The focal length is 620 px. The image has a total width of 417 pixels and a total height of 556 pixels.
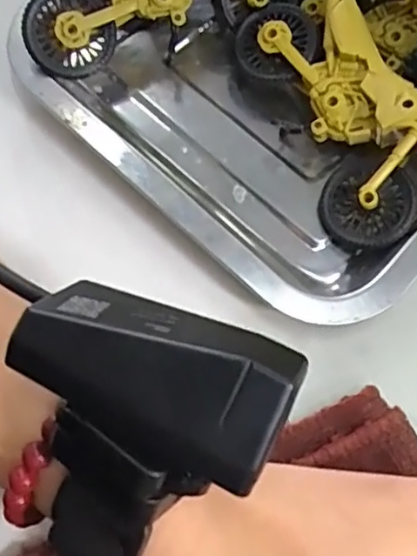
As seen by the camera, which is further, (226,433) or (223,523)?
(223,523)

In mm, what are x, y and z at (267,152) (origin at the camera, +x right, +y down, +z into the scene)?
(27, -57, 277)

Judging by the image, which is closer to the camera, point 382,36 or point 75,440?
point 75,440

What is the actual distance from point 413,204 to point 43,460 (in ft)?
0.540

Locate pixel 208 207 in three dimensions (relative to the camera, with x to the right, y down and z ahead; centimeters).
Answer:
(0.0, -2.9, 25.0)

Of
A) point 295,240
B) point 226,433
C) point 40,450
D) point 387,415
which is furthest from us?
point 295,240

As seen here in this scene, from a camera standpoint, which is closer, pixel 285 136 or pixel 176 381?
pixel 176 381

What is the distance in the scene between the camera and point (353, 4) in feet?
0.855

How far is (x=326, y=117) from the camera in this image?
25.2cm

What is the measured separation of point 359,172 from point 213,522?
0.494 feet

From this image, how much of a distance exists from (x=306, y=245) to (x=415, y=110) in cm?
6.9

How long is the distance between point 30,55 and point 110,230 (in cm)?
8.1

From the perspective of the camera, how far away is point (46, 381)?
0.157 metres

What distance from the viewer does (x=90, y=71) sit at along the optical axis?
0.270 metres

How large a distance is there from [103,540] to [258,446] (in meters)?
0.054

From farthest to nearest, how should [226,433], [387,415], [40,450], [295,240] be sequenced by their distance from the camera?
[295,240] > [387,415] > [40,450] > [226,433]

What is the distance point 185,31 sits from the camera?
0.284 m

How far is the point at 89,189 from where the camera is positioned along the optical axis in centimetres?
26.5

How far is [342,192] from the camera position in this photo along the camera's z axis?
0.257 meters

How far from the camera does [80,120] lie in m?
0.254

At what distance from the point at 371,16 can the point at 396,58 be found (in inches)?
0.92

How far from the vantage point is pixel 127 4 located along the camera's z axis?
0.831 feet

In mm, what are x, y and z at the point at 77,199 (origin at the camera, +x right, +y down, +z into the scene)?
(-57, -34, 271)
